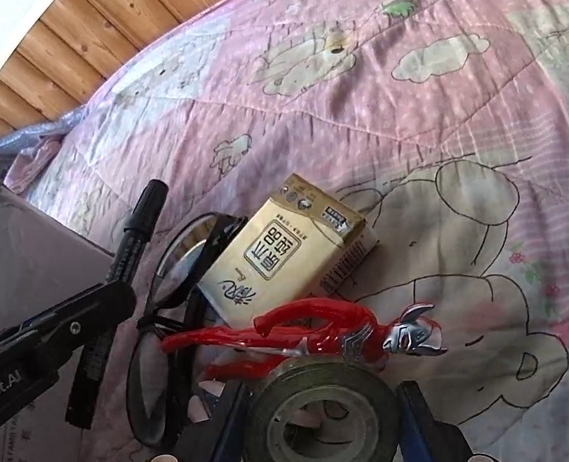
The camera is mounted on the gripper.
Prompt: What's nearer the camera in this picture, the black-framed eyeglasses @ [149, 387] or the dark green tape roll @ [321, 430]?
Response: dark green tape roll

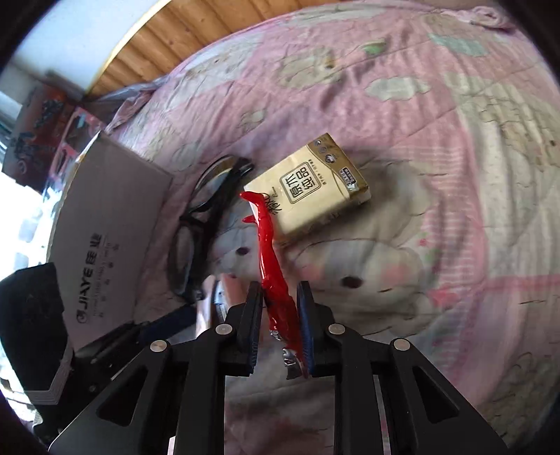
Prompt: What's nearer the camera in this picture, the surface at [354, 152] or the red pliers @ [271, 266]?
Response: red pliers @ [271, 266]

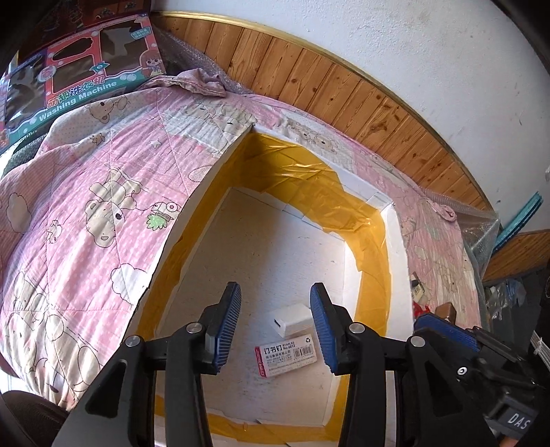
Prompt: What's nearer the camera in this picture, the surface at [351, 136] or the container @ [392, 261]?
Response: container @ [392, 261]

